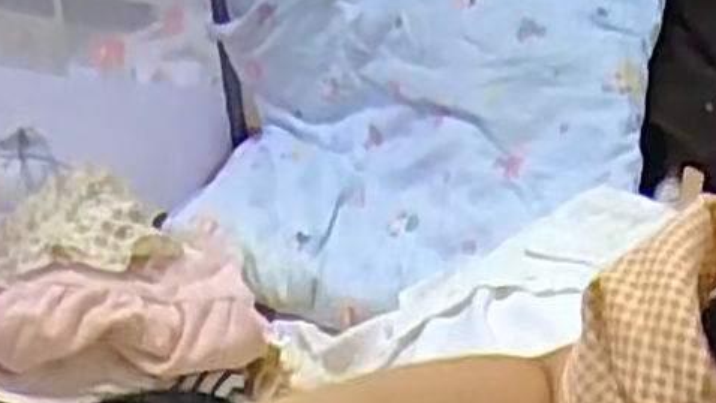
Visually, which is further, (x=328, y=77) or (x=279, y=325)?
(x=328, y=77)

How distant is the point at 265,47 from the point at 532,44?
368 mm

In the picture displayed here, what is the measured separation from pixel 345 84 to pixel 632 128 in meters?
0.39

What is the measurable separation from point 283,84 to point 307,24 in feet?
0.28

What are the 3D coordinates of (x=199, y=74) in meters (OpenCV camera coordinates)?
(-0.297, -0.240, 2.291)

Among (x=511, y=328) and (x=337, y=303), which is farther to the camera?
(x=337, y=303)

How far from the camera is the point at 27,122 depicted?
1511 mm

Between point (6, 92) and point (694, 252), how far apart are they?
4.270ft

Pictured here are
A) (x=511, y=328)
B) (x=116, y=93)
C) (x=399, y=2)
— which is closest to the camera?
(x=511, y=328)

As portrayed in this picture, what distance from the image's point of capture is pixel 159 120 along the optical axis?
5.051ft

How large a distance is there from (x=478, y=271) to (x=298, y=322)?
0.34 meters

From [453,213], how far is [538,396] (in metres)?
0.77

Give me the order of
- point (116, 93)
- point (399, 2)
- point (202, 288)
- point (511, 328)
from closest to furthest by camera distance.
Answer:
1. point (511, 328)
2. point (202, 288)
3. point (399, 2)
4. point (116, 93)

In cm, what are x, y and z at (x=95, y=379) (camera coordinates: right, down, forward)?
(-22.7, 15.5, 104.9)

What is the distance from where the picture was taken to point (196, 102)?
1.52 metres

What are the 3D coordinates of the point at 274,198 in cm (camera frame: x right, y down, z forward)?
(-8.8, -0.3, 127.4)

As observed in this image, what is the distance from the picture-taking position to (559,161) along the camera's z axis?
108.4 centimetres

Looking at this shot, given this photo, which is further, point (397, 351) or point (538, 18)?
point (538, 18)

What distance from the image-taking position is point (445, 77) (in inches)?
45.95

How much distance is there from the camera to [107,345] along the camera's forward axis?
1043 mm

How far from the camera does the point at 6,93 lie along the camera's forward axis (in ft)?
4.93

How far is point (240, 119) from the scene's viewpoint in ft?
5.03

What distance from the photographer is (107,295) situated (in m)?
1.04
